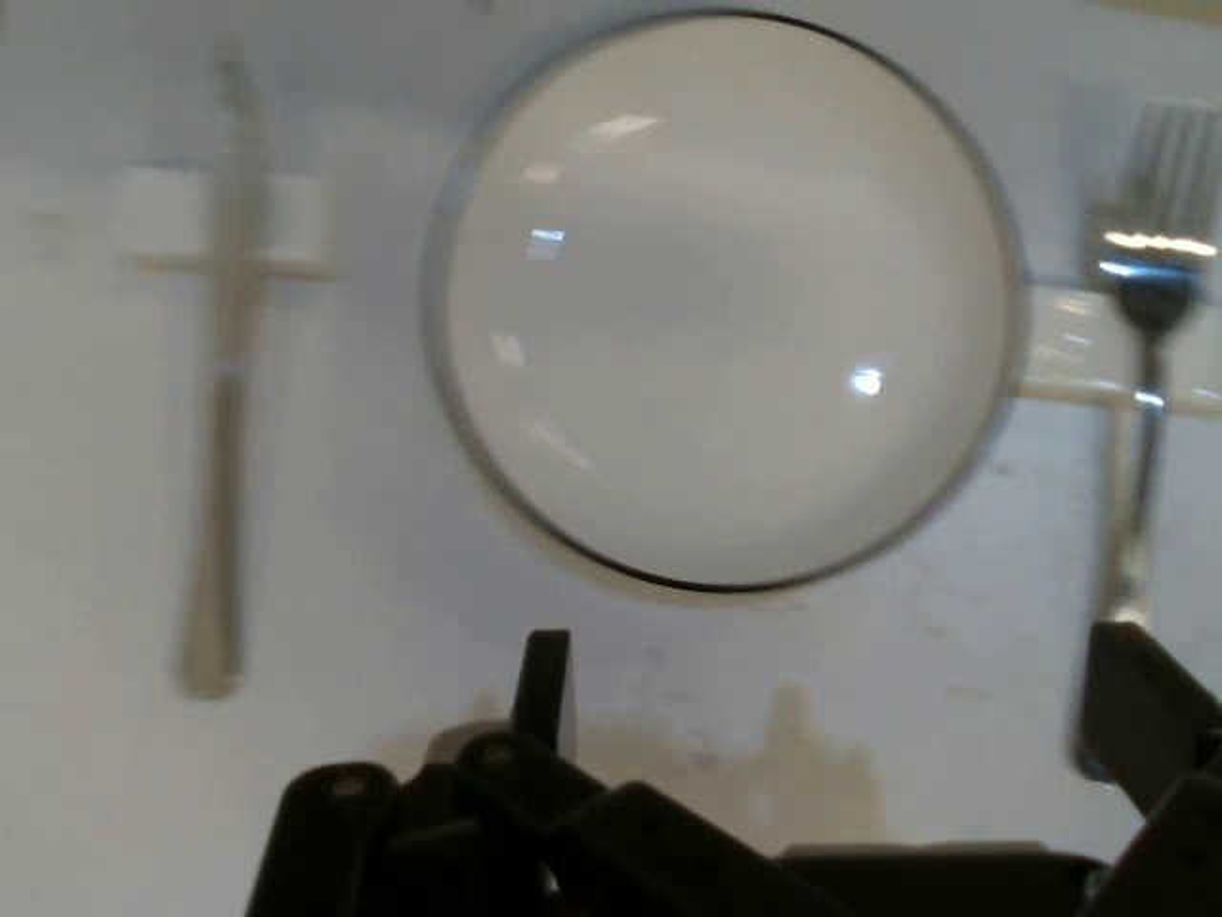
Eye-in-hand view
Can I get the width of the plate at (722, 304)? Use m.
0.191
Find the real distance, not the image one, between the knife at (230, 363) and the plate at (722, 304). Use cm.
17.4
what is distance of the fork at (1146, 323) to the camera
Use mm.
365
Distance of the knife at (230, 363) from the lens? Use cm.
40.9
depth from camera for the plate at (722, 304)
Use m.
0.389
